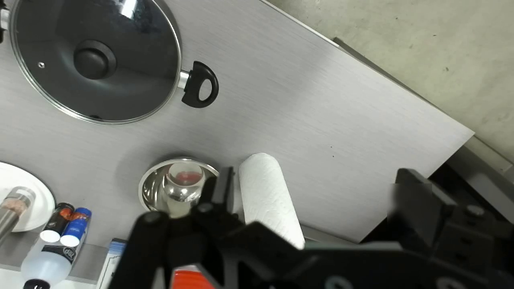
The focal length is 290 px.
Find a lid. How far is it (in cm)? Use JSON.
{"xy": [97, 50], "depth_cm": 45.1}
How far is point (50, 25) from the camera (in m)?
0.456
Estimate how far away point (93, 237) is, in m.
0.763
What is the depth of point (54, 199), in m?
0.683
